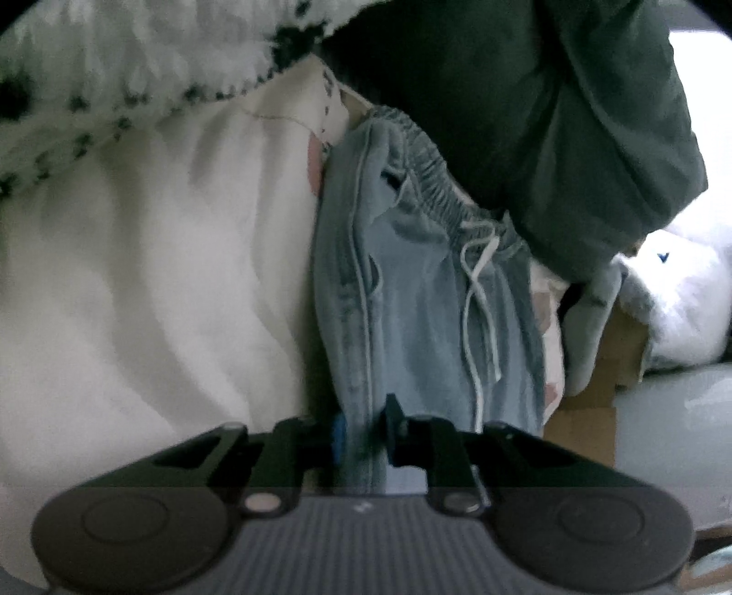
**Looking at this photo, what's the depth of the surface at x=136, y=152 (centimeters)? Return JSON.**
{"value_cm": 9.5}

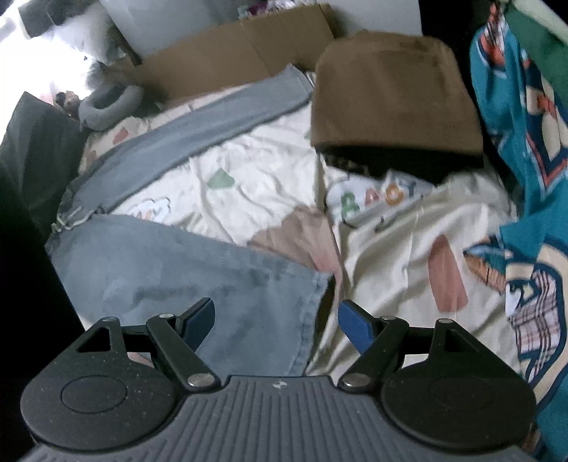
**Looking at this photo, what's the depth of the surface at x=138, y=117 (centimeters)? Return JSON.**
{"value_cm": 77.9}

